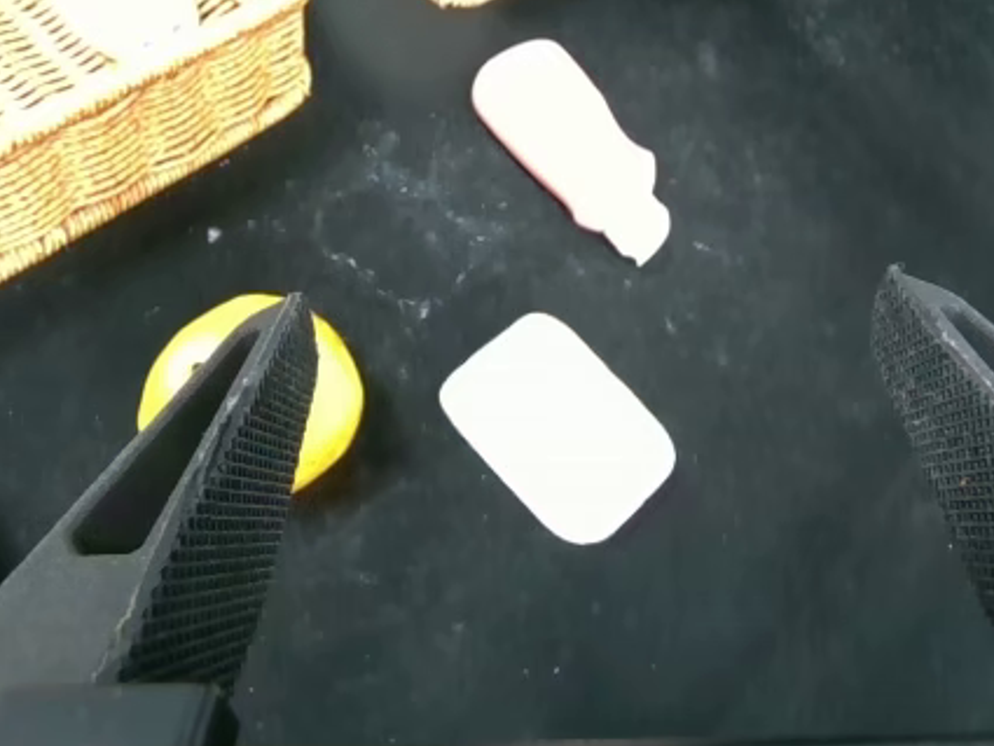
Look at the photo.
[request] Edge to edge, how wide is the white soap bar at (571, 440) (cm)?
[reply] 8.7 cm wide.
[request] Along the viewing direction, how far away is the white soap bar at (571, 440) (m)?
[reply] The depth is 0.298 m.
